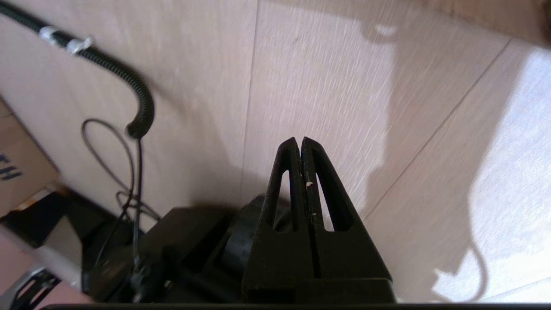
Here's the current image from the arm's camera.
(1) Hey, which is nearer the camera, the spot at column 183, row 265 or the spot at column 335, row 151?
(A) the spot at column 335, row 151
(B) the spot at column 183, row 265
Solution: A
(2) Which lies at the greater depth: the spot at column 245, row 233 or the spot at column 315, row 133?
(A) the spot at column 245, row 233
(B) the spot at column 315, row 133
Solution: A
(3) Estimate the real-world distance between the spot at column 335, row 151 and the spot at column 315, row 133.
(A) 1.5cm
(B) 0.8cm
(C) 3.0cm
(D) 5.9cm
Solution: C
